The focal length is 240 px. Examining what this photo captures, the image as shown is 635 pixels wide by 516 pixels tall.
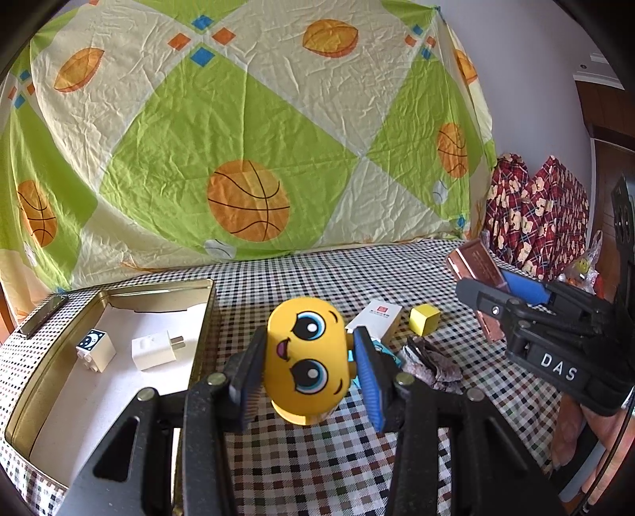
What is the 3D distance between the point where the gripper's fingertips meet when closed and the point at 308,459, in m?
0.098

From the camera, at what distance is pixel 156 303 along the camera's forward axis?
0.293 m

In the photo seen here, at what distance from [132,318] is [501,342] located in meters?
0.495

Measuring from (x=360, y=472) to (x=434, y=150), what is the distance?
65.3 centimetres

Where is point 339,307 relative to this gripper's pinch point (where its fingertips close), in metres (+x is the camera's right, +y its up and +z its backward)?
(0.040, -0.014, -0.200)

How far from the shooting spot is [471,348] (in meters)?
0.226

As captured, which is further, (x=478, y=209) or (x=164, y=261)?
(x=478, y=209)

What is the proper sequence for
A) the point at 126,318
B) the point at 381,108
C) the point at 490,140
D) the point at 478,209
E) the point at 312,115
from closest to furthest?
the point at 126,318
the point at 312,115
the point at 381,108
the point at 490,140
the point at 478,209

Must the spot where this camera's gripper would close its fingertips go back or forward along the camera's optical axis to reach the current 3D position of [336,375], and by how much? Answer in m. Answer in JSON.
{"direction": "back", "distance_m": 0.032}

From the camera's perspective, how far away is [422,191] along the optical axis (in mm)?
534

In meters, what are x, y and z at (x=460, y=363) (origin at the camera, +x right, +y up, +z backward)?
(0.159, -0.097, -0.207)

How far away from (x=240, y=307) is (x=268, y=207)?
0.202 meters

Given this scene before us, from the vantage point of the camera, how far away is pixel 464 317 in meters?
0.285

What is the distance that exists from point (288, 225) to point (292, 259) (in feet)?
0.247

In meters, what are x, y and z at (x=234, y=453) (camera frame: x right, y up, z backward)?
(-0.055, -0.133, -0.134)

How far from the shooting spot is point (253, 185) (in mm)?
414

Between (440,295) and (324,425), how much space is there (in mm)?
277

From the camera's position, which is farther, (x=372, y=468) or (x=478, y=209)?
(x=478, y=209)

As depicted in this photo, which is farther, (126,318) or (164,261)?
(164,261)

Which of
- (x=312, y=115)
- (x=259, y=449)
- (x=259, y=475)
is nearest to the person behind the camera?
(x=259, y=475)

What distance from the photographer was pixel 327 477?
11.9 centimetres

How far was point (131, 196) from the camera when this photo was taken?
1.128 ft

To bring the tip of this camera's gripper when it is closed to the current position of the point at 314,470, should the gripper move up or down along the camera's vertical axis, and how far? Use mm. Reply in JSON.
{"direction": "down", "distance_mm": 101}

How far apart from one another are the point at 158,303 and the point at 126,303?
5.8 cm

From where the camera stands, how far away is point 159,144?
1.067 ft

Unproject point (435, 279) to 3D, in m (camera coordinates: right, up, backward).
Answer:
(0.227, -0.014, -0.400)

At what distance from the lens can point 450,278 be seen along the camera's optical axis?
398 mm
